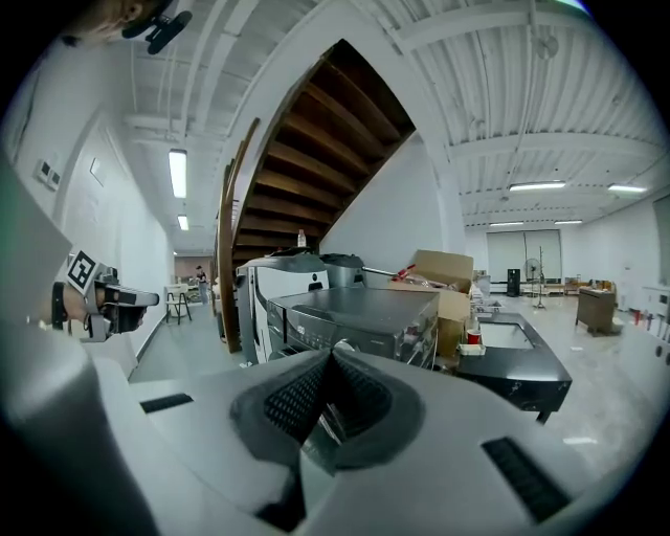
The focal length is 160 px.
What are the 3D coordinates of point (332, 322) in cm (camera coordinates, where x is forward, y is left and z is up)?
(36.3, 0.8, -12.5)

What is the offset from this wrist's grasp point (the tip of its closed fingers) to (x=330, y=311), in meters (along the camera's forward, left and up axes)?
(0.352, 0.009, -0.069)

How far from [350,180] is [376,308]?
1.71m

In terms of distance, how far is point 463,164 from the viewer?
1809mm

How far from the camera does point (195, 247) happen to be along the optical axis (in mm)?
3656

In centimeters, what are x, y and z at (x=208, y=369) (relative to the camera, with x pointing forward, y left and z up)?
(120.2, 130.2, -101.4)

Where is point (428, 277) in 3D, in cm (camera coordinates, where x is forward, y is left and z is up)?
(126.4, -81.0, -6.7)

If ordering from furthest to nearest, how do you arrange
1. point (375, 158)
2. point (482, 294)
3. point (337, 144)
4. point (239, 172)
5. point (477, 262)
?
point (477, 262)
point (482, 294)
point (375, 158)
point (239, 172)
point (337, 144)

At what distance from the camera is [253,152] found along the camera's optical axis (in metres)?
1.20

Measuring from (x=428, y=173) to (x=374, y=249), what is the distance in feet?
3.37

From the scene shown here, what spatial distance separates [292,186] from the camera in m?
1.41

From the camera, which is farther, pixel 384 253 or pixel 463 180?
pixel 463 180

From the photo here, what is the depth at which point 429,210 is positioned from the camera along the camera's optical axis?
4.598ft

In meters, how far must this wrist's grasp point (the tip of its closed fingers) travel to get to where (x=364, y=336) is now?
0.22

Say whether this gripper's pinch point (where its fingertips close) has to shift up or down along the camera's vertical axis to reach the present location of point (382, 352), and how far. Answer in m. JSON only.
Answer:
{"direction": "down", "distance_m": 0.104}

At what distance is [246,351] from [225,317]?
70.0 centimetres

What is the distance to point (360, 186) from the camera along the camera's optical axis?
176.8 cm

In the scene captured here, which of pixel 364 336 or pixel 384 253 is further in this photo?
pixel 384 253

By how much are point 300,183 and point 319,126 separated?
575 mm

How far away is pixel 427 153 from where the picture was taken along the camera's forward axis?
1.31 m

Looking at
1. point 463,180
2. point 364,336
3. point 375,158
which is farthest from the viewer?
point 463,180

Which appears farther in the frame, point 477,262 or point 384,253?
point 477,262

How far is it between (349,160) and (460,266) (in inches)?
57.08

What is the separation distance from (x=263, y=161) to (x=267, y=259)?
2.573 feet

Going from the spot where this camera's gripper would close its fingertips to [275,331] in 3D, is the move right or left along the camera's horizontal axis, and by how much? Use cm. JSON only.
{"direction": "left", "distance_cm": 22.9}

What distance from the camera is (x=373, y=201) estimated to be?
1.74 meters

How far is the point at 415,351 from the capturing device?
35.9 centimetres
